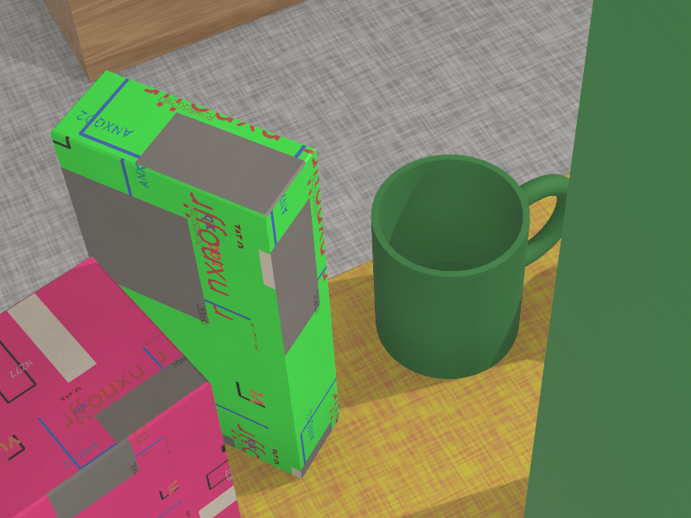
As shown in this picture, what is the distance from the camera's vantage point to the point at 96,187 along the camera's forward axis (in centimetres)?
50.0

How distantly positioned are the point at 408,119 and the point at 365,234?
212mm

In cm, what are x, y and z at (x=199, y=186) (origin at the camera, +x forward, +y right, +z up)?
(46.7, -5.0, 2.5)

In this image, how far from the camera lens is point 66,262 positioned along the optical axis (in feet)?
5.811

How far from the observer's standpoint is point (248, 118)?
1914 millimetres

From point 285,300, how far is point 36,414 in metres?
0.151

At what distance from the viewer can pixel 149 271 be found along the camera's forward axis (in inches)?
20.77

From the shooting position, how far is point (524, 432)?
61.3cm

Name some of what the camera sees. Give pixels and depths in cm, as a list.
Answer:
- box (213, 254): 49.3 cm

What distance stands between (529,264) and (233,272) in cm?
21.8

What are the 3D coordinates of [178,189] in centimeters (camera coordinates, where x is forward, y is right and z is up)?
(47.2, -5.8, 2.4)

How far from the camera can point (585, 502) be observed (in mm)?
475

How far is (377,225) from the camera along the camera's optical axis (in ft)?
1.926

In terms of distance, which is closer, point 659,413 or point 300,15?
point 659,413

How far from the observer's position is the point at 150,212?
19.42 inches

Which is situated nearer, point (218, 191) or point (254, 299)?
point (218, 191)

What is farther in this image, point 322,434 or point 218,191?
point 322,434

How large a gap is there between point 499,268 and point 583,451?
0.132m
